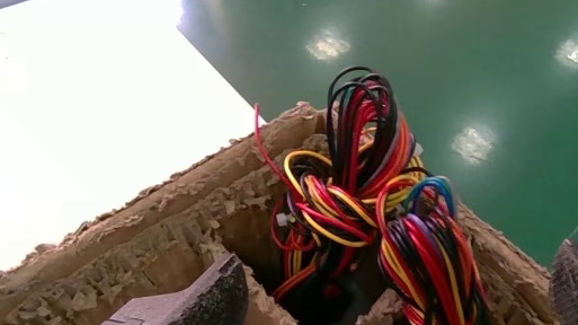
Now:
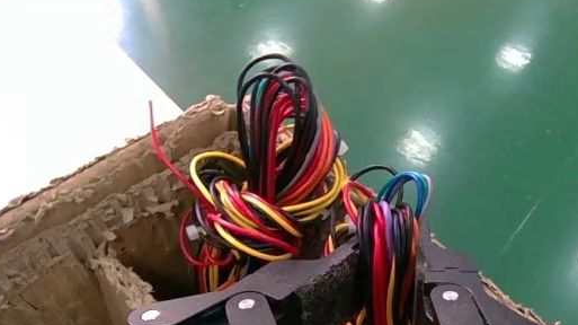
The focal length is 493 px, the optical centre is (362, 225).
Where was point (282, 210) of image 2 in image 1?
[362, 202]
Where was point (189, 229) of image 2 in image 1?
[280, 217]
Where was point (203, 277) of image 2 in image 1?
[288, 260]
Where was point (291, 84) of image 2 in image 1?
[374, 91]
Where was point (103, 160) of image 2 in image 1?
[212, 159]
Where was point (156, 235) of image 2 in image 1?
[250, 225]
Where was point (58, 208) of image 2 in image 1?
[176, 199]
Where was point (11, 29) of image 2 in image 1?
[103, 34]
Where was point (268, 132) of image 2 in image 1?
[353, 134]
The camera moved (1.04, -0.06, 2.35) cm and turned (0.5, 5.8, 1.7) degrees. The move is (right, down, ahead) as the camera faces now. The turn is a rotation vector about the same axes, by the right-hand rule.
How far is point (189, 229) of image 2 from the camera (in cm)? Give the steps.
Match in image 1: (280, 217)
Lens distortion: small
Without the rotation = (280, 217) rotated by (-0.5, -5.8, -1.7) degrees = (228, 224)
Disparity in x = 228 − 189 = 39 px
Pixels from centre = 228 − 362 = -134 px
Depth = (focal length × move right − pixels from centre × move ahead) / disparity = (493 × 1.04 − (-134) × 2.35) / 39 = (512.72 − (-314.9)) / 39 = 827.62 / 39 = 21.2 cm
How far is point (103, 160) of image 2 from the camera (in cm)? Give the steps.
Match in image 1: (212, 159)
Lens distortion: small
Without the rotation = (212, 159) rotated by (-0.5, -5.8, -1.7) degrees = (154, 166)
Disparity in x = 154 − 103 = 51 px
Pixels from centre = 154 − 362 = -208 px
Depth = (focal length × move right − pixels from centre × move ahead) / disparity = (493 × 1.04 − (-208) × 2.35) / 51 = (512.72 − (-488.8)) / 51 = 1001.52 / 51 = 19.6 cm
